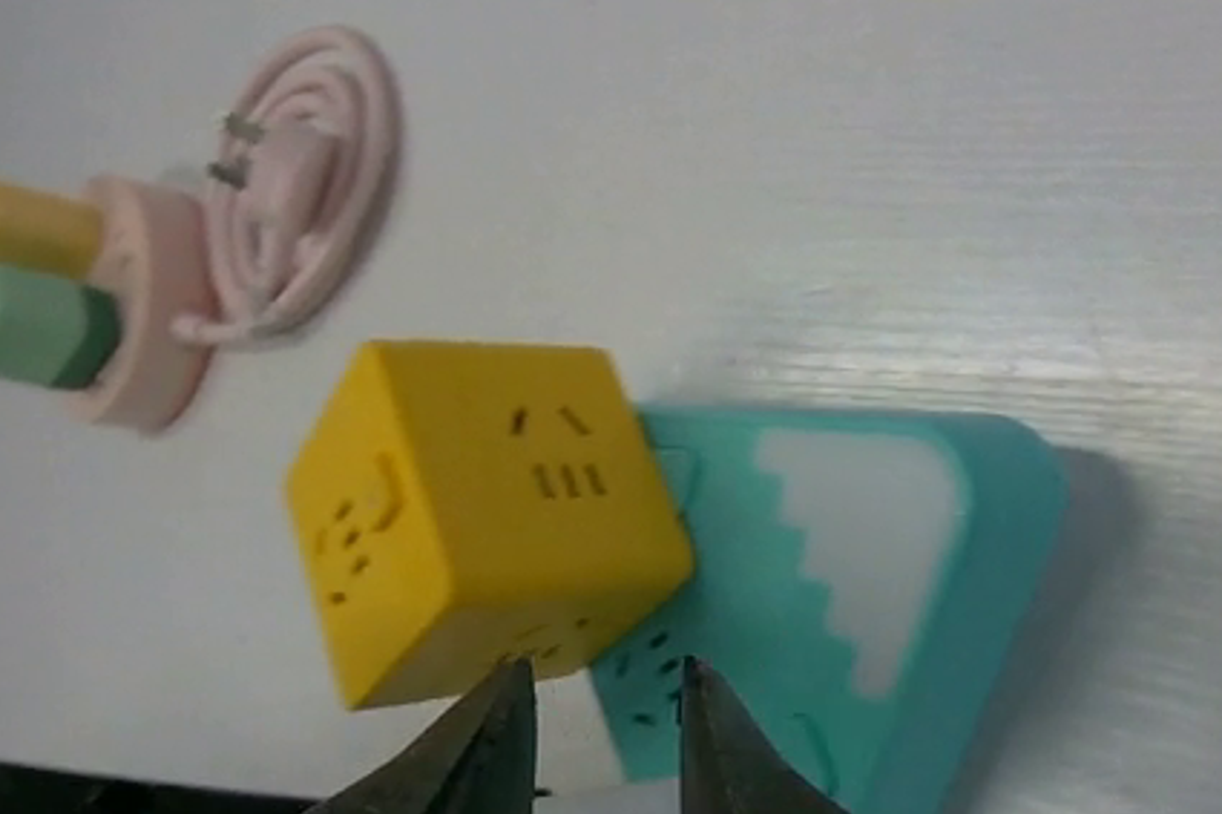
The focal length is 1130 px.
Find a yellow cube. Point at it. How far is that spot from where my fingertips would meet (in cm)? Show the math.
Where the fingertips would meet: at (604, 690), depth ≈ 14.9 cm
Yellow cube: at (484, 513), depth ≈ 21.3 cm
Forward = object depth - fingertip depth = 21.3 - 14.9 = 6.4 cm
Right of the fingertips ≈ -2.5 cm
Down from the fingertips ≈ -2.5 cm
Straight-line distance = √(forward² + right² + down²) = √(6.4² + (-2.5)² + (-2.5)²) = 7.3 cm
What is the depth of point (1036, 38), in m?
0.233
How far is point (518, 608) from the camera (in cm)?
21.7
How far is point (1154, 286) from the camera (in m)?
0.217
